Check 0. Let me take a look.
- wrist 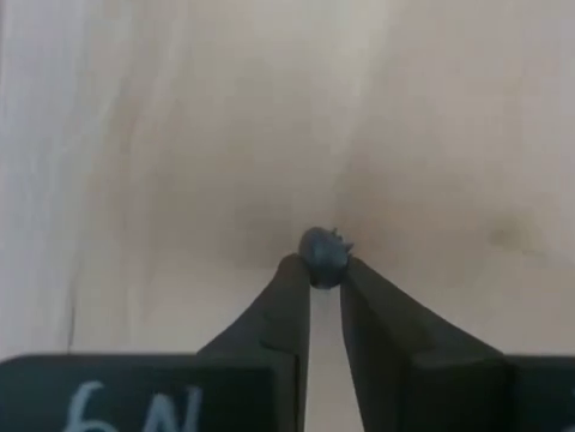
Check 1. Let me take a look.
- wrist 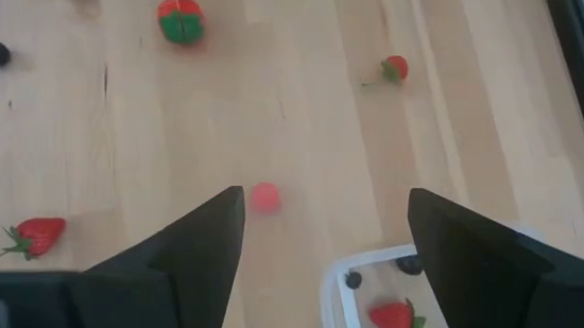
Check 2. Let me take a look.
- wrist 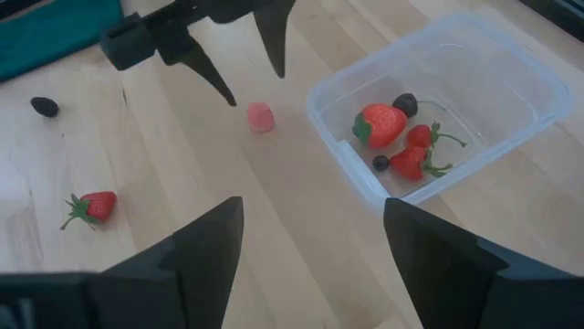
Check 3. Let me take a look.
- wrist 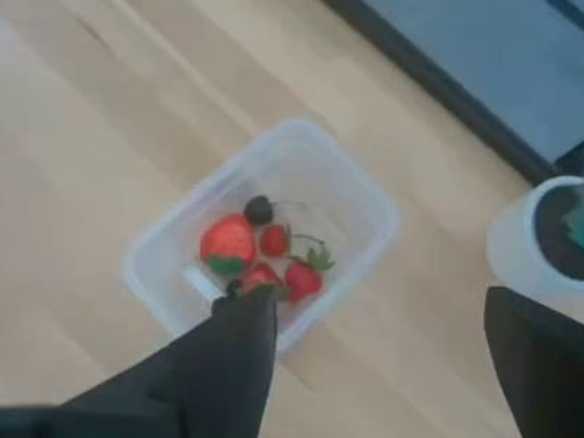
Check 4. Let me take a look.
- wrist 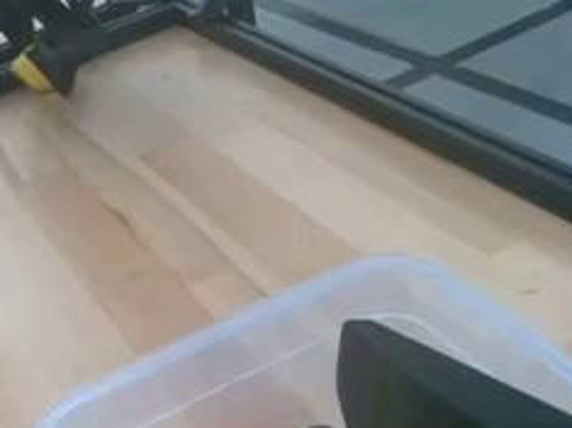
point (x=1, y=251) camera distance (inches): 20.1
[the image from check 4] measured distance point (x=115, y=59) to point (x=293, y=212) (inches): 12.6
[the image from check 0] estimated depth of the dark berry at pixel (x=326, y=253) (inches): 4.3
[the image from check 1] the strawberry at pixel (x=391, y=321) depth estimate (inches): 12.3
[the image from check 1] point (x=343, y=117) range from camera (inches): 13.8
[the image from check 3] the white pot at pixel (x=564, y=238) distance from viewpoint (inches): 14.0
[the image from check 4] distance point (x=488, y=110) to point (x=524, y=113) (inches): 3.5
